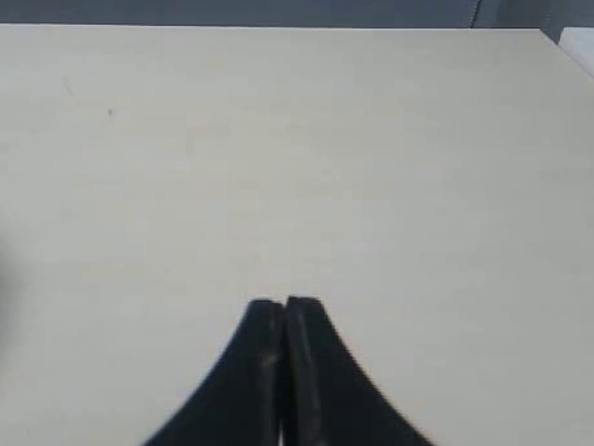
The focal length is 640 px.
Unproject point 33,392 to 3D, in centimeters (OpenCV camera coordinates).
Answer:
(-12.4, 7.9, 30.9)

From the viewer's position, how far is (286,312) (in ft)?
0.362

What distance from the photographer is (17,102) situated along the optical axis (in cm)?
50.6

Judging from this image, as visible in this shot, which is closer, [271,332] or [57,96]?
[271,332]

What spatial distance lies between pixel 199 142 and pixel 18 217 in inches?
5.47

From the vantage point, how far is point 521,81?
58.6 cm

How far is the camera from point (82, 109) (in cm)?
50.3

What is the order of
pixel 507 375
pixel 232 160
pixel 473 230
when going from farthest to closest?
pixel 232 160 → pixel 473 230 → pixel 507 375

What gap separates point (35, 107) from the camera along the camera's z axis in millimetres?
502

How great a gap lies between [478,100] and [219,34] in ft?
0.858

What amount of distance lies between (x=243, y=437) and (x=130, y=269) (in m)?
0.312

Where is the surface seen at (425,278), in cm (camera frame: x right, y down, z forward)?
(7.6, 3.3, 38.3)

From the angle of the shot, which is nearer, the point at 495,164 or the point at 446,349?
the point at 446,349

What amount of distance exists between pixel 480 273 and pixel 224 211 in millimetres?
164

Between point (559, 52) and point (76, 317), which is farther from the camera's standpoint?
point (559, 52)

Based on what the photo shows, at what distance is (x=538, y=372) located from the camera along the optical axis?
13.27 inches

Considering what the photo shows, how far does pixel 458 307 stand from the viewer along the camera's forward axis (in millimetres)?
368

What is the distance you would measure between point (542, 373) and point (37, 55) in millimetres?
486

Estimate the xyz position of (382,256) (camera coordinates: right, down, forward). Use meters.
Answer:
(0.052, 0.020, 0.396)

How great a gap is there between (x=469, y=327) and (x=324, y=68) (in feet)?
1.021

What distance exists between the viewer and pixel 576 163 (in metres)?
0.487

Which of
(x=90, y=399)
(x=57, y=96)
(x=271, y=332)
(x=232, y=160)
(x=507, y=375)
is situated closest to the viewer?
(x=271, y=332)

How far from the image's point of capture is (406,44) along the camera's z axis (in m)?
0.633
